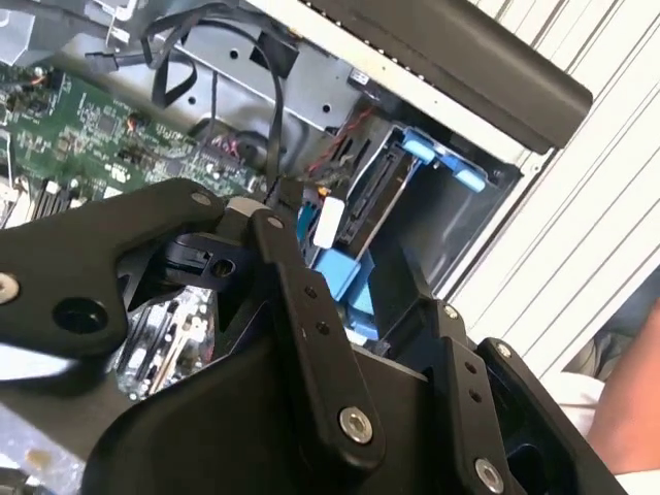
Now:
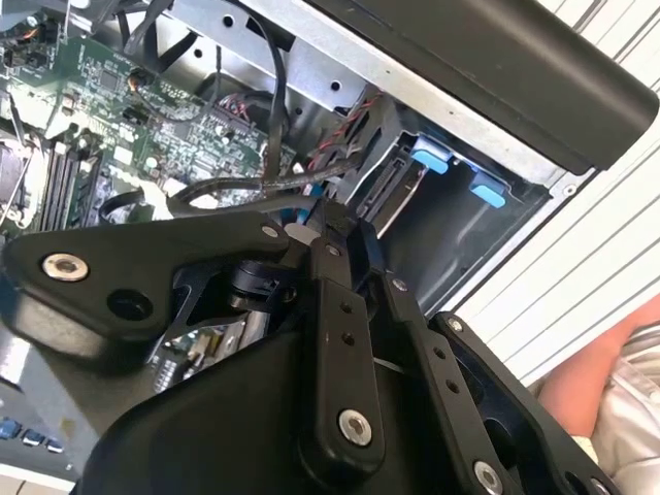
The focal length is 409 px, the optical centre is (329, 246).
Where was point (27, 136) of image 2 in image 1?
[17, 180]
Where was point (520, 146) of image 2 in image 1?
[492, 130]
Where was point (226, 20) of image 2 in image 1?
[232, 53]
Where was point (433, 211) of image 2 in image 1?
[415, 224]
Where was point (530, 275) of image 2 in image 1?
[503, 301]
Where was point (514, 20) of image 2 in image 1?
[476, 28]
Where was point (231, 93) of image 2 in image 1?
[223, 133]
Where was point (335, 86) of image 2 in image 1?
[326, 108]
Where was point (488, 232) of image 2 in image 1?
[470, 223]
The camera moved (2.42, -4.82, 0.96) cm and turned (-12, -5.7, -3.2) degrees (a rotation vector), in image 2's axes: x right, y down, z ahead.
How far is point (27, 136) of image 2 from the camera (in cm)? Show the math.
In image 1: (17, 180)
Lens distortion: small
Corrected for the turn = (17, 180) rotated by (12, 5.7, 3.2) degrees = (67, 79)
Disparity in y = 79 - 136 = -57 px
Pixels from centre = 79 - 246 = -167 px
Depth = (focal length * move down - pixels from centre * move ahead) / disparity = (409 * (-4.82) - (-167) * 0.96) / (-57) = (-1971.38 - (-160.32)) / (-57) = -1811.06 / (-57) = 31.8 cm
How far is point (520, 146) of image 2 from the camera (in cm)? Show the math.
In image 1: (492, 130)
Lens distortion: small
Corrected for the turn = (492, 130) rotated by (12, 5.7, 3.2) degrees = (568, 33)
Disparity in y = 33 - 146 = -113 px
Pixels from centre = 33 - 246 = -213 px
Depth = (focal length * move down - pixels from centre * move ahead) / disparity = (409 * (-4.82) - (-213) * 0.96) / (-113) = (-1971.38 - (-204.48)) / (-113) = -1766.9 / (-113) = 15.6 cm
